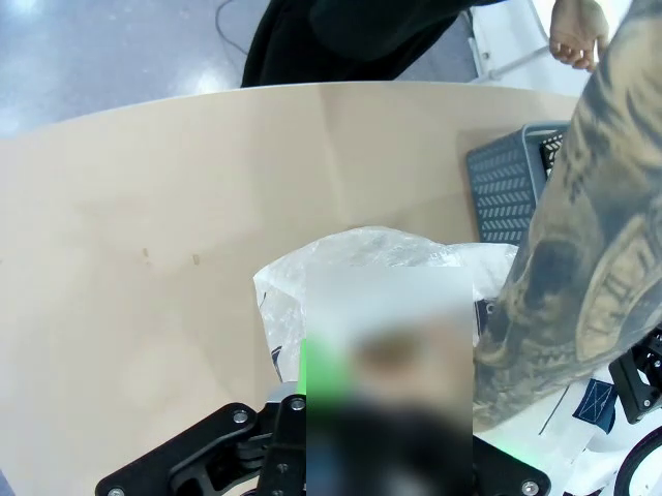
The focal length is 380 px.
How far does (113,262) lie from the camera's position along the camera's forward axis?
368 mm

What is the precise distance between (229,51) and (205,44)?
9.8cm

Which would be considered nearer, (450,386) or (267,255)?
(450,386)

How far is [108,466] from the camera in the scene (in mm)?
351

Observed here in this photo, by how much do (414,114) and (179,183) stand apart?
331 mm

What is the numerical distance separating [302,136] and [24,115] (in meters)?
1.252

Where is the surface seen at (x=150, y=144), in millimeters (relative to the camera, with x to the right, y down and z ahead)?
(-194, -126, 379)

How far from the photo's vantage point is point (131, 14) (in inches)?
44.21

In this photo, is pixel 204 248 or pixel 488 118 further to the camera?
pixel 488 118

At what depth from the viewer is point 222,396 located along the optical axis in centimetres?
40.9

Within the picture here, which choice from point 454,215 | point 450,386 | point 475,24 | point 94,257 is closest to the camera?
point 450,386

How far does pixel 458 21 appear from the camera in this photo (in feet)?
5.199

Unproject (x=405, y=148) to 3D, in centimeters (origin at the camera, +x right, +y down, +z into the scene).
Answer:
(11.4, -14.9, 49.4)

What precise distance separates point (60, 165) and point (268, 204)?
251 millimetres

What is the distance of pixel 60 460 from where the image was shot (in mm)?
327

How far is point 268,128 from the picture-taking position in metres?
0.428

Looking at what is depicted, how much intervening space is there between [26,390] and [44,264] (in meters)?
0.154

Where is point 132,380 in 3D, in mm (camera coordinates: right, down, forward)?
(-215, 141, 371)

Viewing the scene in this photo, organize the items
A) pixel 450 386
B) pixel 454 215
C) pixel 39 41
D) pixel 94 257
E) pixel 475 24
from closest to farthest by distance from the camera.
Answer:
pixel 450 386 < pixel 94 257 < pixel 454 215 < pixel 39 41 < pixel 475 24

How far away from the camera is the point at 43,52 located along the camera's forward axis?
1.000m

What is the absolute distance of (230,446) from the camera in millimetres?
94

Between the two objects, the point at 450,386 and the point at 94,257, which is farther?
the point at 94,257

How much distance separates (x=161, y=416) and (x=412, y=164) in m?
0.456
